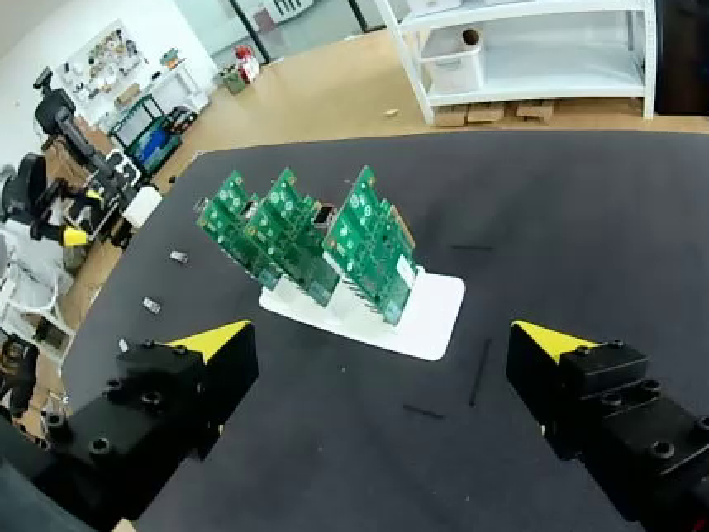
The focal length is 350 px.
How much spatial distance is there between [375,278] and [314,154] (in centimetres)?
36.4

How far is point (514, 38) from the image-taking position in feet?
4.575

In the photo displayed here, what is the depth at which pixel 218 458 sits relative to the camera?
0.314 metres

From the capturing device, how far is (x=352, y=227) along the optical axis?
0.703 ft

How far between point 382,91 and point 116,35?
133.81 inches

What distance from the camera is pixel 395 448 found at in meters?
0.252

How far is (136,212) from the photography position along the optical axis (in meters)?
1.977

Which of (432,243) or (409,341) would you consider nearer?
(409,341)

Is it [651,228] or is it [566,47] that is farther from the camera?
[566,47]

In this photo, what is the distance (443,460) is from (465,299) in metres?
0.140

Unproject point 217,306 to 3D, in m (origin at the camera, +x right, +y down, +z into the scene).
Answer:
(-0.185, 0.060, 0.447)

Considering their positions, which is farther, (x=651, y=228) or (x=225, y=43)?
(x=225, y=43)

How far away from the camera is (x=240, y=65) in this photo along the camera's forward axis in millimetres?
3477

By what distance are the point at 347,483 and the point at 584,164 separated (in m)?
0.384

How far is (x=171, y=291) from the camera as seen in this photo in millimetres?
520

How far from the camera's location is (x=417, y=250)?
1.147 ft

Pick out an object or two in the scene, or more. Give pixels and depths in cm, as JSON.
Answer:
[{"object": "boards", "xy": [303, 235], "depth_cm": 28.6}, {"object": "stand", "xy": [404, 309], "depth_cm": 28.7}]

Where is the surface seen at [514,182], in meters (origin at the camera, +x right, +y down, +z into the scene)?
(0.170, -0.085, 0.335)
